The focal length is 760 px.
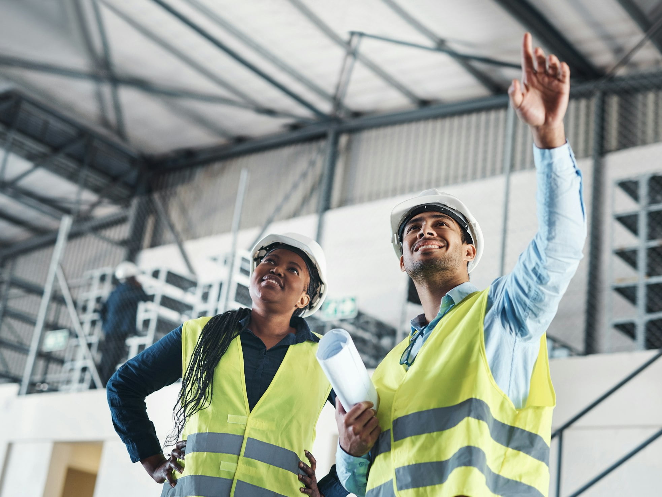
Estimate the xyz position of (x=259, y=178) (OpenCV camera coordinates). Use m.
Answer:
(-1.17, -1.15, 12.39)

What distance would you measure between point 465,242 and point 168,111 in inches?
419

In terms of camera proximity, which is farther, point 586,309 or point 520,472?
point 586,309

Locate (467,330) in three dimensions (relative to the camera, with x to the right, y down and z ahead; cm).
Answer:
(33, 20, 183)

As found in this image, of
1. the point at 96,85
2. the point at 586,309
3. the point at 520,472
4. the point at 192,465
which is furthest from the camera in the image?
the point at 96,85

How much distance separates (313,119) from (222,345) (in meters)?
9.56

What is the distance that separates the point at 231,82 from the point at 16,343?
4879 mm

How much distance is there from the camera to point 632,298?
7.13m

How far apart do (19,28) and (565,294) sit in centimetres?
790

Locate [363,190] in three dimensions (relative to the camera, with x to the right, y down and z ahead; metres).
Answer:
(0.48, -0.84, 11.05)

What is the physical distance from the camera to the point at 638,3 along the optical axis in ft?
27.8

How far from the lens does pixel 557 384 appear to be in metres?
5.73

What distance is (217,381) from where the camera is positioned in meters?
2.45

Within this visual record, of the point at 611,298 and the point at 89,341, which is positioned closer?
the point at 611,298

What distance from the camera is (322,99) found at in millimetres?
11289

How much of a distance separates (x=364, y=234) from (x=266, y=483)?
772 cm

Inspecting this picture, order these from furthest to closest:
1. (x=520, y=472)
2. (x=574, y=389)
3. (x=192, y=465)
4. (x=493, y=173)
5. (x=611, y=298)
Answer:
(x=493, y=173) → (x=611, y=298) → (x=574, y=389) → (x=192, y=465) → (x=520, y=472)

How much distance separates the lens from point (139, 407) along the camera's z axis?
2652 mm

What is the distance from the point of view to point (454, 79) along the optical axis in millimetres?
10320

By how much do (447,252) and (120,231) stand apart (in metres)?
12.1

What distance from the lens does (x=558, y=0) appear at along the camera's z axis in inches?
341

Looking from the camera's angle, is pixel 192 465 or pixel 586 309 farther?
pixel 586 309

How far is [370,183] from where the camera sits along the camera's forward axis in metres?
11.0
